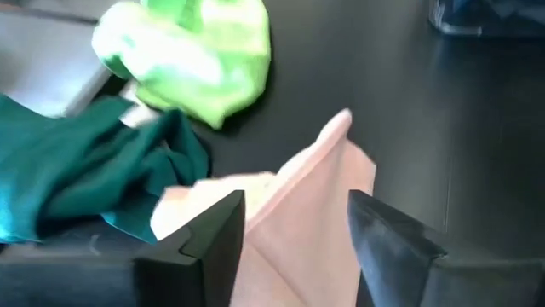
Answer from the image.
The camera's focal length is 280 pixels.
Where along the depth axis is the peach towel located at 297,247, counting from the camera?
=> 15.1 cm
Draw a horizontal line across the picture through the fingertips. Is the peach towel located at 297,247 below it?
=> yes
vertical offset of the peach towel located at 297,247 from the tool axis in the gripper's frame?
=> down: 4.4 cm
